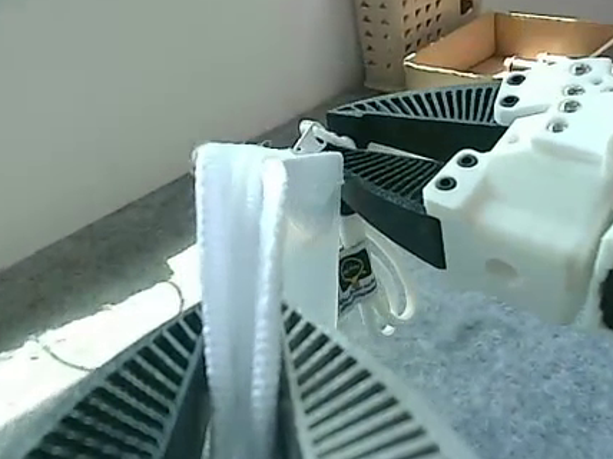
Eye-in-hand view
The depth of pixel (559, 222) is 0.18 metres.
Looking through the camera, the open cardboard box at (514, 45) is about 0.74 metres away.
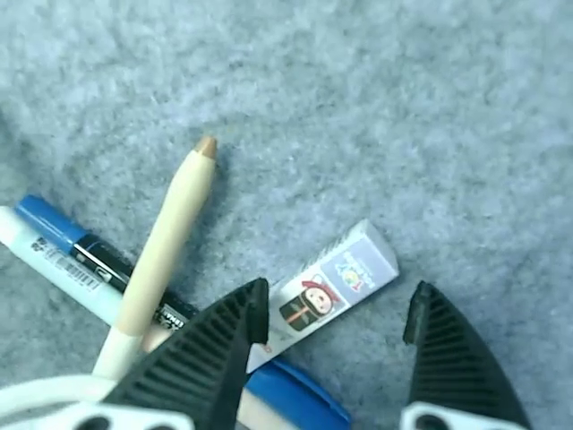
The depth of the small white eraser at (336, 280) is 0.12 metres.
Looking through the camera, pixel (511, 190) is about 0.11 metres away.
